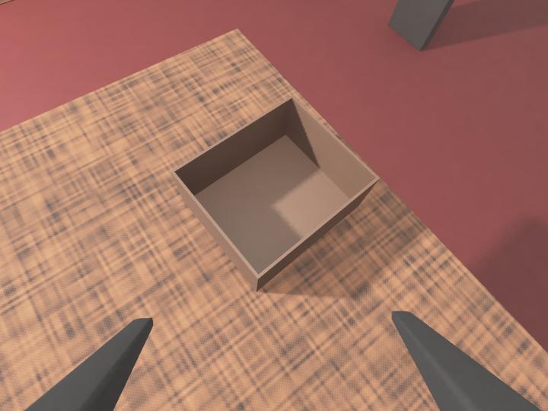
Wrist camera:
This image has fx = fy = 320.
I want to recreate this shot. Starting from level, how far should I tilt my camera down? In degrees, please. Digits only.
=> 66
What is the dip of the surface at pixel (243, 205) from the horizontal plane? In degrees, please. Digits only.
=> 0
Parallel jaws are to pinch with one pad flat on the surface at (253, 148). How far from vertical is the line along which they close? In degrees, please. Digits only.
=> 90
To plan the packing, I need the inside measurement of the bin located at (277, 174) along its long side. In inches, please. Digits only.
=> 4.1
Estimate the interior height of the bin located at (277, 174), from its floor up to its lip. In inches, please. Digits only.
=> 1.8
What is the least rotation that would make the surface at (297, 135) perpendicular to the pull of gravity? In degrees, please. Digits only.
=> 90
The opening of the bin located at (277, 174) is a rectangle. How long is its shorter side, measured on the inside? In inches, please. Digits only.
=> 3.4
